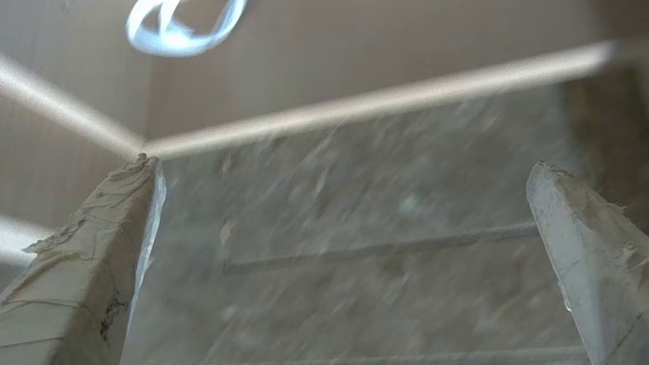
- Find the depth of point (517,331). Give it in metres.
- I'd say 0.321 metres.
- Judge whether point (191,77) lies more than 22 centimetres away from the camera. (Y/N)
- Y
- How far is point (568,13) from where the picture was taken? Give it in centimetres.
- Estimated at 25.1 centimetres.
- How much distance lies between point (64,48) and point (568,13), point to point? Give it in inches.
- I'd say 11.2 inches.
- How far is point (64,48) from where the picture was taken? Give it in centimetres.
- The camera is 27.9 centimetres from point (64,48).
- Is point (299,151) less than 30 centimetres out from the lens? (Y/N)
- N
